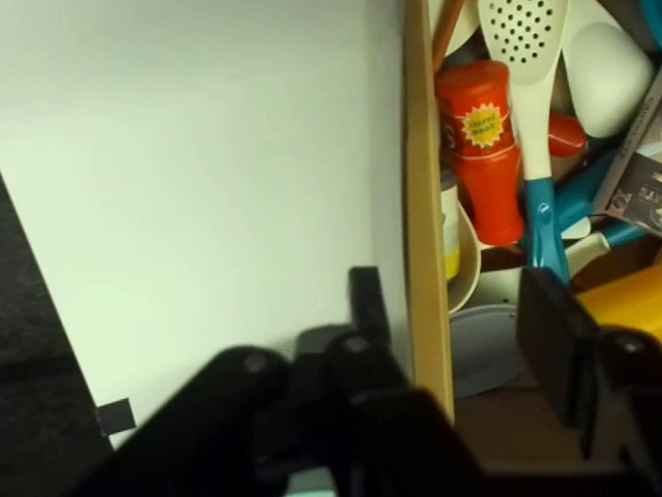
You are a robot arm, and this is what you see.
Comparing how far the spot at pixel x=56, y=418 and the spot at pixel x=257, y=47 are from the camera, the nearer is the spot at pixel x=257, y=47.
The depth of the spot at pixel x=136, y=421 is 37.0 centimeters.
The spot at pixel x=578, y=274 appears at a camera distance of 33.3 centimeters.
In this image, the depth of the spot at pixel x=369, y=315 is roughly 14.0 centimeters.
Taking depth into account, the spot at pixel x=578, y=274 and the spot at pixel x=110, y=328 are 23.5 centimeters apart.
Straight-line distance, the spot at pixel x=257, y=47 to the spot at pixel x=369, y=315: 20.7 centimeters.
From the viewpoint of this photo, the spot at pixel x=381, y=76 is 31.8 centimeters away.
